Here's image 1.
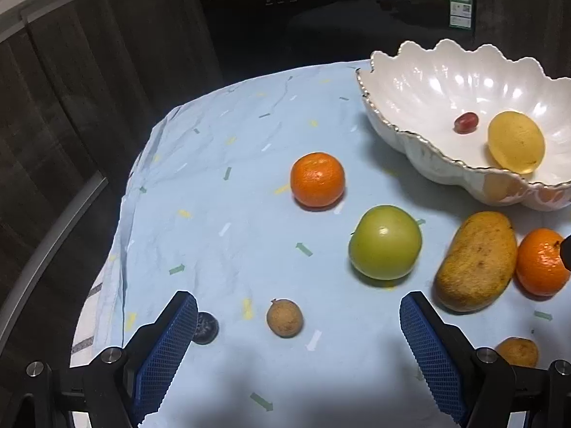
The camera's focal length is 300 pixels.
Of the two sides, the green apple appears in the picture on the right.
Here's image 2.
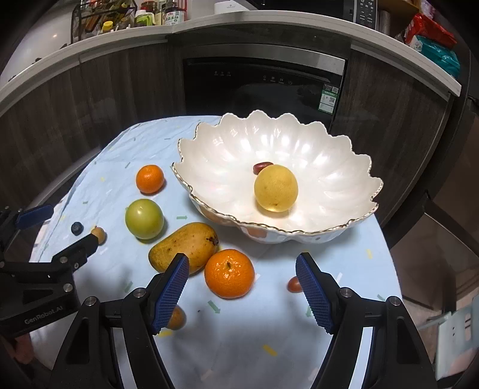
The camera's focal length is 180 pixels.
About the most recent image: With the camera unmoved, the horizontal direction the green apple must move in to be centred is right.
